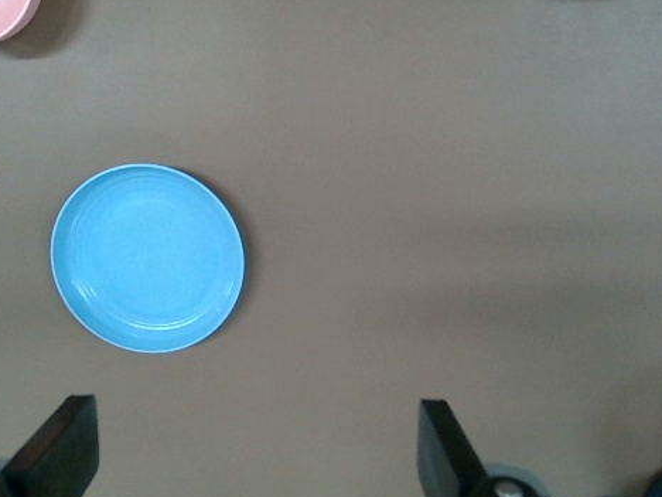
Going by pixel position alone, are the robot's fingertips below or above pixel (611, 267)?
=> The robot's fingertips appear below pixel (611, 267) in the image.
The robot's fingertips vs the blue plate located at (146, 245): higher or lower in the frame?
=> In the frame, the robot's fingertips appear lower than the blue plate located at (146, 245).
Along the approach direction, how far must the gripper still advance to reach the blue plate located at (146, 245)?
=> Around 411 millimeters forward.
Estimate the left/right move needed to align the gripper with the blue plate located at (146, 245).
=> 145 millimeters left, roughly.
